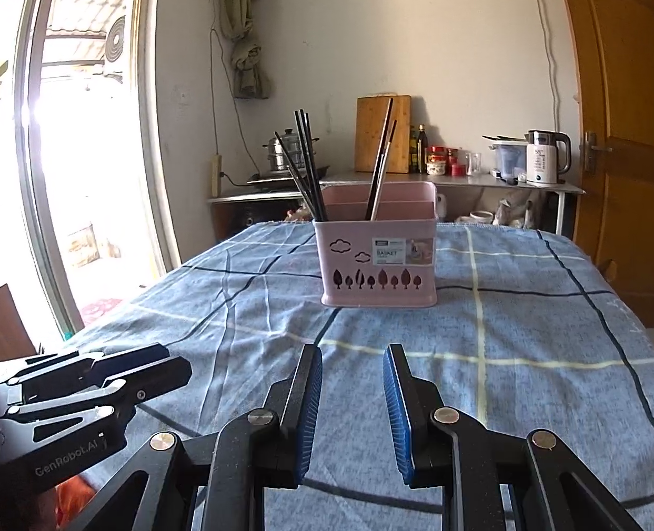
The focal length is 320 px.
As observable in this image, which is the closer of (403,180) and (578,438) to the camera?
(578,438)

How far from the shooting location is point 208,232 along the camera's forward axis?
67.42 inches

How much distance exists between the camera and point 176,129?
1407 mm

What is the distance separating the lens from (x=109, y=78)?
1946 millimetres

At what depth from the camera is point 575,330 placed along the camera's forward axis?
27.3cm

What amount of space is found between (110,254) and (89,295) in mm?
1092

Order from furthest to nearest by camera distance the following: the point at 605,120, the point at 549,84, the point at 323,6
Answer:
the point at 323,6
the point at 549,84
the point at 605,120

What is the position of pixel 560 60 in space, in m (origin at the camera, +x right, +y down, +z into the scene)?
(1.227, -1.132, 1.133)

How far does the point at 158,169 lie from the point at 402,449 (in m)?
1.650

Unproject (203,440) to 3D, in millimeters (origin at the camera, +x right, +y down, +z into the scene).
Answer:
(-34, 47, 74)

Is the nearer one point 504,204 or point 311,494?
point 311,494

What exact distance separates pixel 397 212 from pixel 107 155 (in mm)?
3360

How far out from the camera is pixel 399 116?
1.576 meters

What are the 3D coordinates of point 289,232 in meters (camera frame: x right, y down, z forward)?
(-0.086, -0.077, 0.742)

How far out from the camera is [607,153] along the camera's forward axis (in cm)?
96.6

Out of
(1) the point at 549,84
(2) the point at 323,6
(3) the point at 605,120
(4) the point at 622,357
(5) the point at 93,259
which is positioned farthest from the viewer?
(5) the point at 93,259

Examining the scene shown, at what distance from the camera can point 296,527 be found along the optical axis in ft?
0.484

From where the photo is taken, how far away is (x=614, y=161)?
0.958m

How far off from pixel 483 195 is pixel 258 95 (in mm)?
1473

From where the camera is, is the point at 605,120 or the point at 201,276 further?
the point at 605,120

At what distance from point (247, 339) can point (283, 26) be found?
206.0 centimetres

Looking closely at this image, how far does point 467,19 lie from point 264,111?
1356mm

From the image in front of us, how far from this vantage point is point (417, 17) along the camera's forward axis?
4.449 feet
